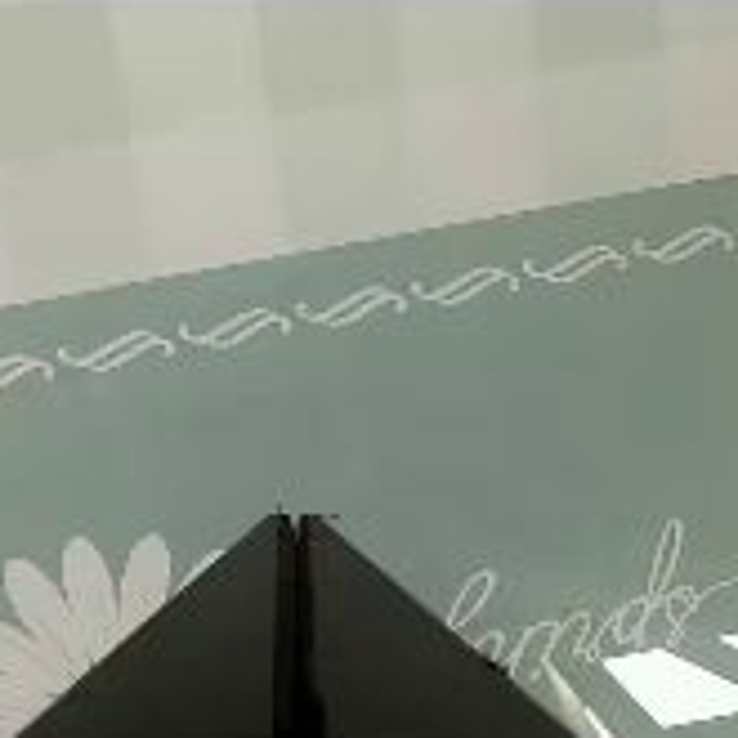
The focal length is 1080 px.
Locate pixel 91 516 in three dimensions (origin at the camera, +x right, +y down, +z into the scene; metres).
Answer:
(-0.083, 0.044, 0.317)

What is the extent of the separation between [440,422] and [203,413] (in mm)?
73

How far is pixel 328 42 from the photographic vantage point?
0.30 m

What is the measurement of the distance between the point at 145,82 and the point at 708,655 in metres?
0.26

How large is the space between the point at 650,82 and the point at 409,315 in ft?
0.33

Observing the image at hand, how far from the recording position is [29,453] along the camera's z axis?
31.0cm

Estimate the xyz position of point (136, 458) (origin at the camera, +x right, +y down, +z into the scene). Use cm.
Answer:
(-6.9, 2.7, 31.7)

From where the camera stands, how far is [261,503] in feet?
1.07

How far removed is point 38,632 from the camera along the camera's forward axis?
0.32 m

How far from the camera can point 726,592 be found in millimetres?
364

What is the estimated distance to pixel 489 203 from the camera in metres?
0.32

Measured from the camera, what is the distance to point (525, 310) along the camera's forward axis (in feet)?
1.09

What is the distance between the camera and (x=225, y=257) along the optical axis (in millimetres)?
311

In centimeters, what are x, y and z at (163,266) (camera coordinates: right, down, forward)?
(-5.9, -3.0, 30.8)

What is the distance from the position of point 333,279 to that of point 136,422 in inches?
2.84

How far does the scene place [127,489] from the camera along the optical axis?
31.8 cm

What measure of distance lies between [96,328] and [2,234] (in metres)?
0.04

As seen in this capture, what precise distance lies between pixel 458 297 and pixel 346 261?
0.118 feet
